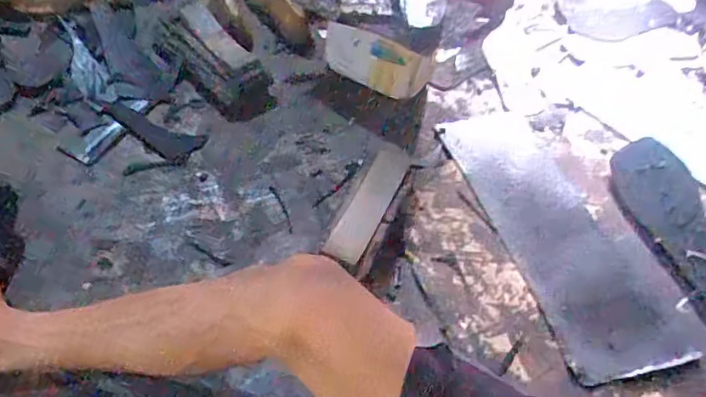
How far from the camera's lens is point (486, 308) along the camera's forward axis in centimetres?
75.7

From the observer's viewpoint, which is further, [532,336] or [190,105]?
[190,105]

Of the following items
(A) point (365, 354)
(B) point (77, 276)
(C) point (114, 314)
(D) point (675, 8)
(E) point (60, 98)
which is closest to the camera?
(A) point (365, 354)

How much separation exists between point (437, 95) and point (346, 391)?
0.61 metres

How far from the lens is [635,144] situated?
89.0 cm

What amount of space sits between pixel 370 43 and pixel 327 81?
125 mm

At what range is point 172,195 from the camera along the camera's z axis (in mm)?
809

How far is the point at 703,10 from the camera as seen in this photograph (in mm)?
1137

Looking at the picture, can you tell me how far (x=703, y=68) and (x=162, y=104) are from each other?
3.199ft

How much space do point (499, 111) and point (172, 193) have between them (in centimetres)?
56.6

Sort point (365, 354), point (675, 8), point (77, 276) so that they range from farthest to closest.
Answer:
point (675, 8) → point (77, 276) → point (365, 354)

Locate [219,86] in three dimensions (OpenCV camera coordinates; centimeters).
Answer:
(-23.4, -19.7, 94.3)

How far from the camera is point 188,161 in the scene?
33.73 inches

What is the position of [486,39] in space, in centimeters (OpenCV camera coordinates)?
(24.3, -29.2, 103.4)

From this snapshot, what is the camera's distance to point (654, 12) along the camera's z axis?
111.9 cm

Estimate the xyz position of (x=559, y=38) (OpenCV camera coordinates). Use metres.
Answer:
(0.383, -0.300, 1.070)

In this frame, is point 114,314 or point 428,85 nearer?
point 114,314

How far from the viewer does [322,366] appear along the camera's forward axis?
0.53 meters

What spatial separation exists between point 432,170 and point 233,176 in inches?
12.29

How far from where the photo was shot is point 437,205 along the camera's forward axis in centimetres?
84.2

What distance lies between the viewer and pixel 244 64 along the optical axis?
94.0 centimetres

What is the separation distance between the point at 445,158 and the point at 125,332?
21.63 inches

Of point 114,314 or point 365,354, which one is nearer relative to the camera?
point 365,354
